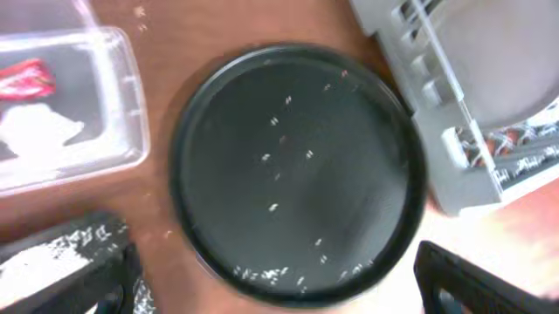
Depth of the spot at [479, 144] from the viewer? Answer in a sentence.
Its depth is about 352 millimeters.

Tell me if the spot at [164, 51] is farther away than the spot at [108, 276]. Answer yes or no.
Yes

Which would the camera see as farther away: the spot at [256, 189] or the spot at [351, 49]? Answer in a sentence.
That's the spot at [351, 49].

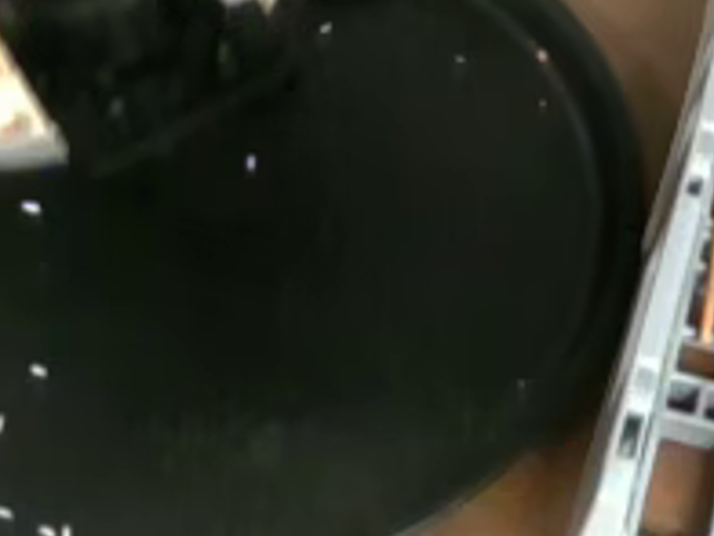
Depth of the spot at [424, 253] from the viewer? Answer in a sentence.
Its depth is about 486 millimeters.

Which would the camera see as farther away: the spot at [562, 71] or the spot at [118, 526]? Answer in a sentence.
That's the spot at [562, 71].

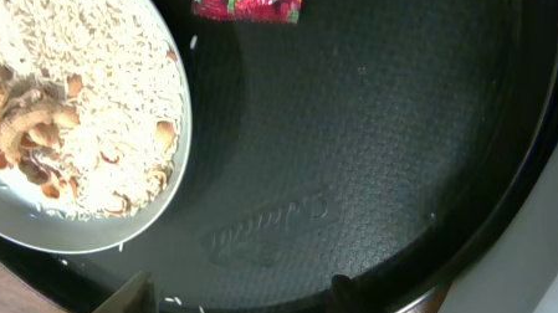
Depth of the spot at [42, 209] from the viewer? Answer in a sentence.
Its depth is about 253 millimeters.

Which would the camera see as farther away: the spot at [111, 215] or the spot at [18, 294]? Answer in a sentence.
That's the spot at [18, 294].

